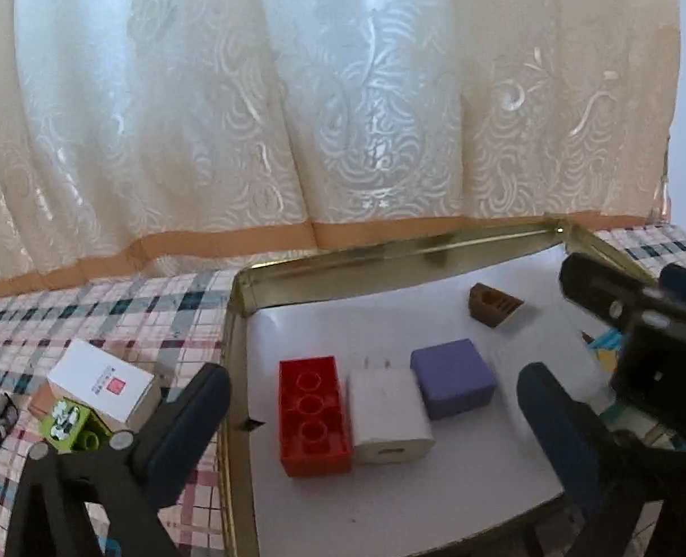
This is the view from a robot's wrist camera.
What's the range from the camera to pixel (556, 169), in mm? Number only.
292
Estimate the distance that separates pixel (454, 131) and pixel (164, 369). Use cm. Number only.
30.2
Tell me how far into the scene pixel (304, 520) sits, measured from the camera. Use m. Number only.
0.130
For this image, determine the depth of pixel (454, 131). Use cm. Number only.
26.8
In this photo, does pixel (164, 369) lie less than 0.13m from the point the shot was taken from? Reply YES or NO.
NO
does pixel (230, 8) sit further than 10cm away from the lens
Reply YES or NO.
YES
